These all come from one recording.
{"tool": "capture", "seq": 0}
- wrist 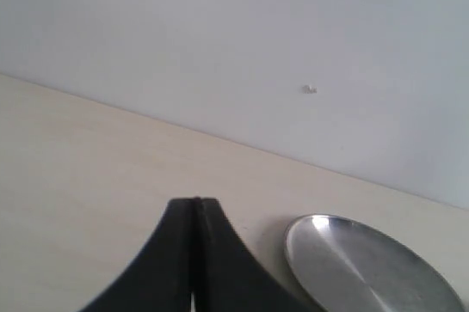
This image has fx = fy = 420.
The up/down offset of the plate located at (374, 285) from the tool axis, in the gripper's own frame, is 26.3 cm down.
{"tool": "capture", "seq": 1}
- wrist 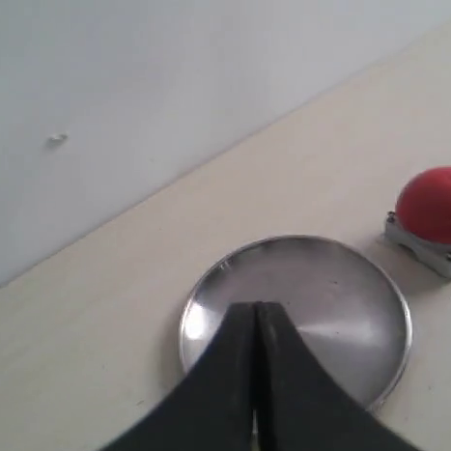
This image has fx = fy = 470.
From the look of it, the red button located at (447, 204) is 41.7 cm from the camera.
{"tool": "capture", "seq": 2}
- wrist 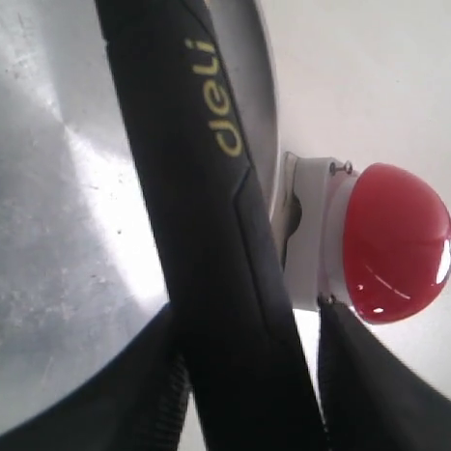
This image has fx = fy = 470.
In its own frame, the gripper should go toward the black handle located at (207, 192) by 1.1 cm to the left and 4.3 cm up.
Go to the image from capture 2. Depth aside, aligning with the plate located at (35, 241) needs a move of 6.6 cm to the left and 1.4 cm up.
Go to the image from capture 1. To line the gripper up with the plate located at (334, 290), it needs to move 7.4 cm to the right.
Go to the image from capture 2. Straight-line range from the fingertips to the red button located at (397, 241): 13.5 cm.
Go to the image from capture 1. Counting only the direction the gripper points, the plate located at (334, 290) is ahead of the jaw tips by 29.1 cm.
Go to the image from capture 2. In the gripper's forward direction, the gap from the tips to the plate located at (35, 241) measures 2.7 cm.
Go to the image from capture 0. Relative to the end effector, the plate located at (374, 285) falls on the right.
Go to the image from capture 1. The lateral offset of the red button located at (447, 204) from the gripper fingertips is 16.7 cm to the right.
